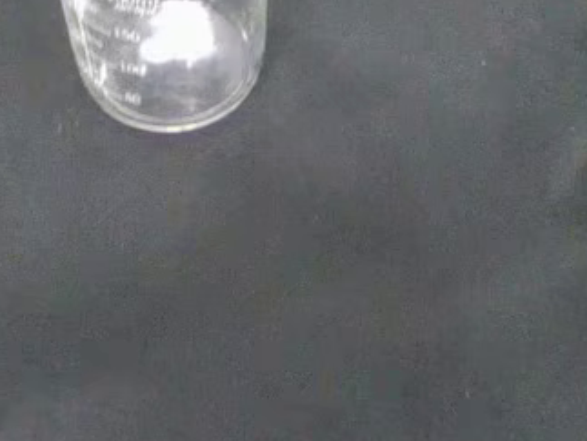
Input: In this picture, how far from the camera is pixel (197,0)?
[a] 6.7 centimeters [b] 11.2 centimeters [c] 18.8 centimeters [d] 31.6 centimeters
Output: d
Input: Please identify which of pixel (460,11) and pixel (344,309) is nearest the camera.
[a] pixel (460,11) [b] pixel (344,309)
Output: b
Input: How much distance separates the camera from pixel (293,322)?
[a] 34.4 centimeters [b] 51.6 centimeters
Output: a
